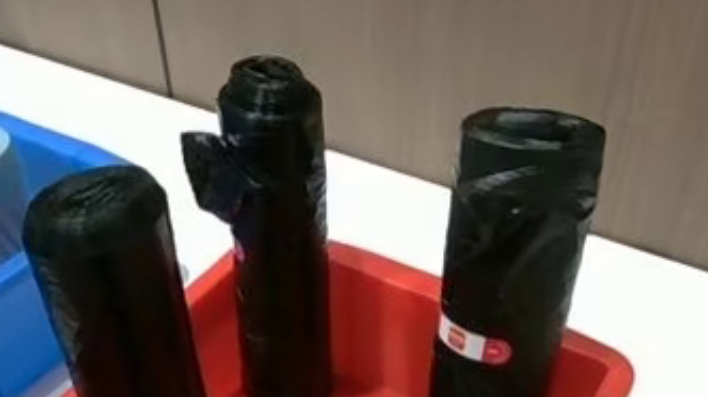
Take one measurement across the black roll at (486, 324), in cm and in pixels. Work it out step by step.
True size ≈ 4.2 cm
Endpoints: (441, 317), (561, 336)
Size in the image = √((561 - 441)² + (336 - 317)²) = 121 px
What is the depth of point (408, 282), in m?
0.355
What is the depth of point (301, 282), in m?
0.344
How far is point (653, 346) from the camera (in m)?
0.426
